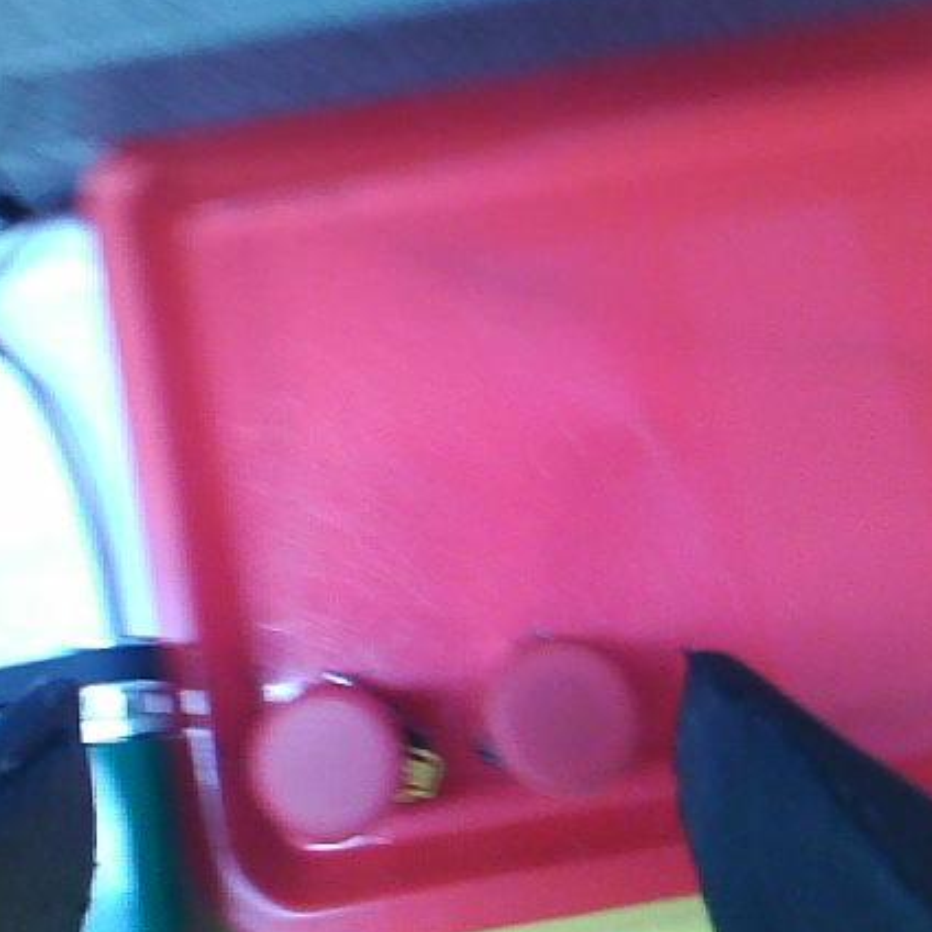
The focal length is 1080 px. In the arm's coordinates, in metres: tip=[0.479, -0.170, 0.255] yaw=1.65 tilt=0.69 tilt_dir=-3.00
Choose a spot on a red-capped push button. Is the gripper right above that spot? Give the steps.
Red-capped push button: at (561, 704)
Going straight down, the gripper lands at: (440, 801)
Gap right in the picture ≈ 0.032 m
Gap up in the picture ≈ 0.020 m
Picture right, in the arm's axes = (cos(yaw), sin(yaw)) = (cos(1.65), sin(1.65)) = (-0.079, 0.997)
Picture up, in the arm's axes = (-sin(yaw), cos(yaw)) = (-0.997, -0.079)
Move = gap right · picture right + gap up · picture up = 0.032 · (-0.079, 0.997) + 0.020 · (-0.997, -0.079) = (-0.022, 0.030) m
New position = tip + move = (0.479, -0.170) + (-0.022, 0.030) = (0.457, -0.140) m
Length of the move = √((-0.022)² + 0.030²) = 0.037 m
Lined up (within 0.02 m)? 0.037 ≥ 0.02, so no
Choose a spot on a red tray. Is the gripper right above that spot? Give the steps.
Red tray: at (645, 359)
Going straight down, the gripper lands at: (440, 801)
Gap right in the picture ≈ 0.074 m
Gap up in the picture ≈ 0.137 m
Picture right, in the arm's axes = (cos(yaw), sin(yaw)) = (cos(1.65), sin(1.65)) = (-0.079, 0.997)
Picture up, in the arm's axes = (-sin(yaw), cos(yaw)) = (-0.997, -0.079)
Move = gap right · picture right + gap up · picture up = 0.074 · (-0.079, 0.997) + 0.137 · (-0.997, -0.079) = (-0.142, 0.063) m
New position = tip + move = (0.479, -0.170) + (-0.142, 0.063) = (0.337, -0.107) m
Length of the move = √((-0.142)² + 0.063²) = 0.155 m
Lined up (within 0.02 m)? 0.155 ≥ 0.02, so no
